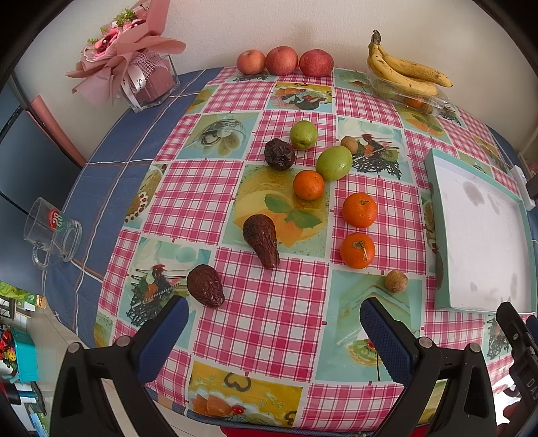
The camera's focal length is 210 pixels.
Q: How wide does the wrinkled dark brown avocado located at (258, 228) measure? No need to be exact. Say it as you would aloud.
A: twenty-eight millimetres
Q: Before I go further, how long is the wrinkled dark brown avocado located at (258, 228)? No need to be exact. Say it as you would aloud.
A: fifty-three millimetres
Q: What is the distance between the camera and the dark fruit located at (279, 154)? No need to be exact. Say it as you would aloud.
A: two hundred thirty millimetres
